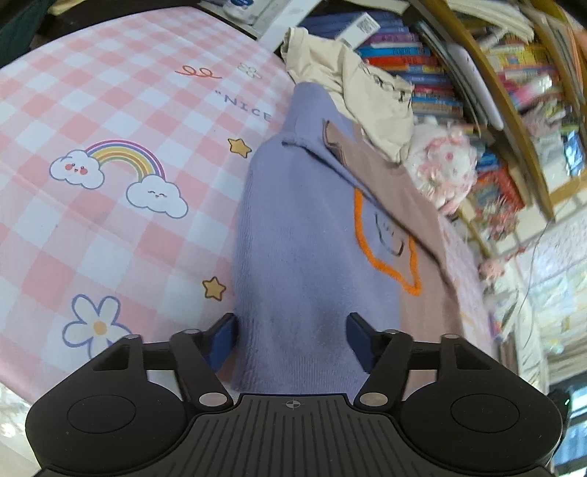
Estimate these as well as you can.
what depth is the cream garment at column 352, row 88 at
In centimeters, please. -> 44.6 cm
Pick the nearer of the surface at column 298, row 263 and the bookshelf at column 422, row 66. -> The surface at column 298, row 263
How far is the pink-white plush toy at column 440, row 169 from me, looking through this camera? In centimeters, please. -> 50.9 cm
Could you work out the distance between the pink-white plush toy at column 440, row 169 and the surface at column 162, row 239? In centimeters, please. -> 55.7 cm
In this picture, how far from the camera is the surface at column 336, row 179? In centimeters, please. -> 31.4 cm
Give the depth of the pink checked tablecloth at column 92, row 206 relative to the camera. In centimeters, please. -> 13.3 cm
